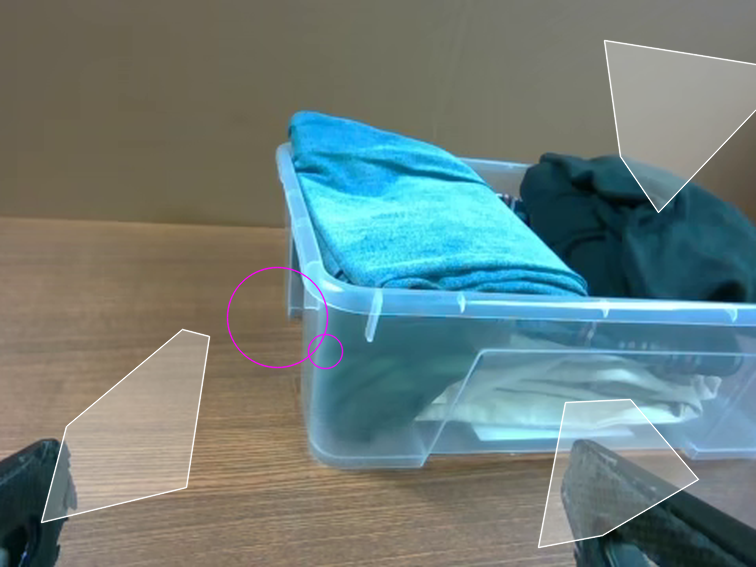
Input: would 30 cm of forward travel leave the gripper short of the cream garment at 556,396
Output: No
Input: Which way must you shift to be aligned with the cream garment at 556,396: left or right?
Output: Right, I think.
